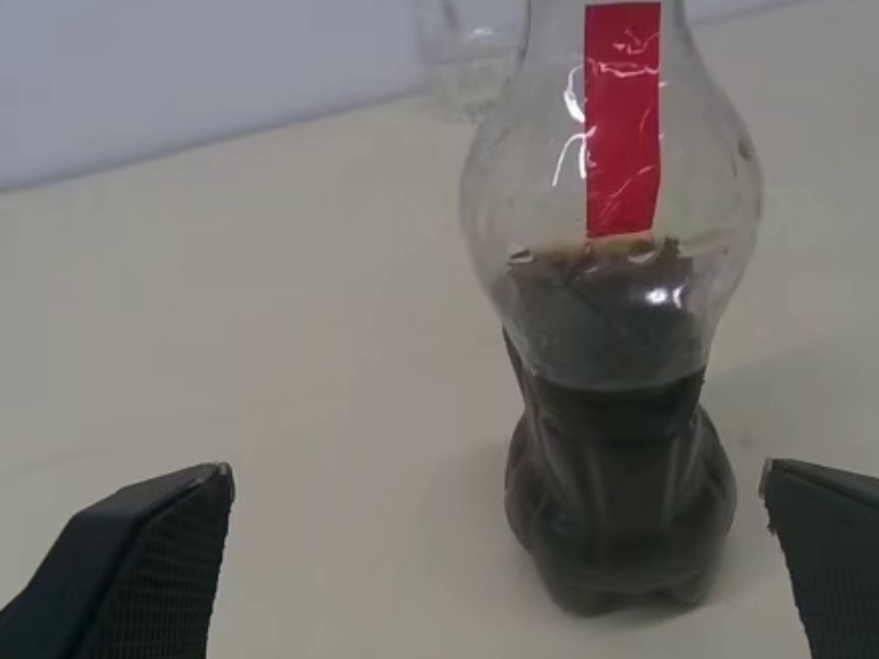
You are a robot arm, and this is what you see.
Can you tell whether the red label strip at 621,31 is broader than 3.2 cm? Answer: no
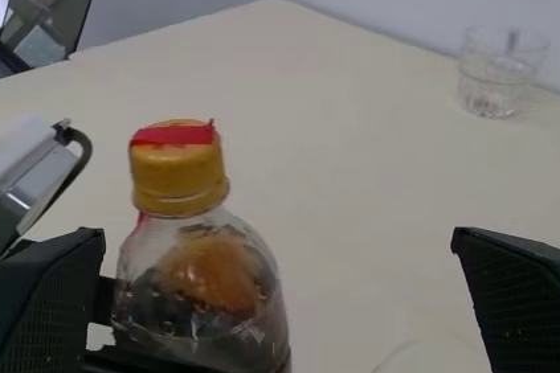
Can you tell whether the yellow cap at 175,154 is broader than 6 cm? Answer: no
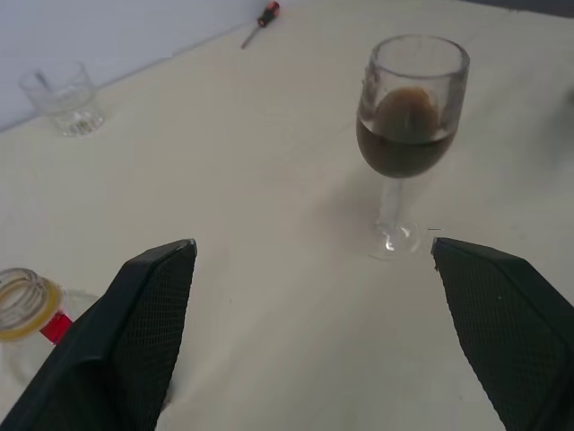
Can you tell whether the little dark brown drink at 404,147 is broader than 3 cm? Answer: yes
